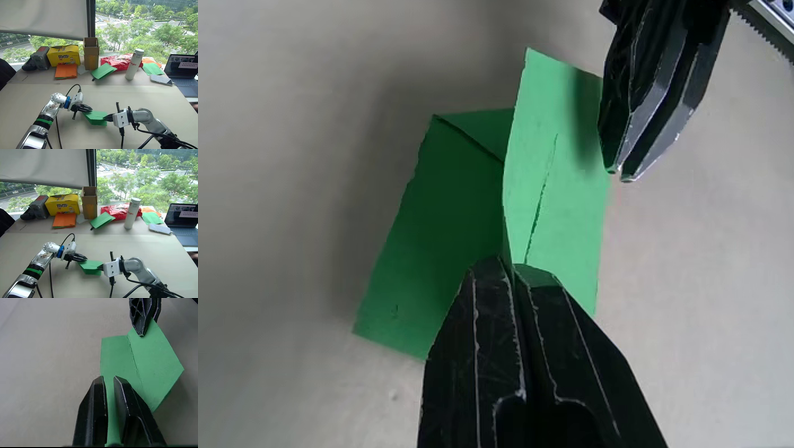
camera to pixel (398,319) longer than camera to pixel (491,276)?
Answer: Yes
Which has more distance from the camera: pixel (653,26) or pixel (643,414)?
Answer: Pixel (653,26)
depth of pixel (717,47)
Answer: Approx. 15.4 cm
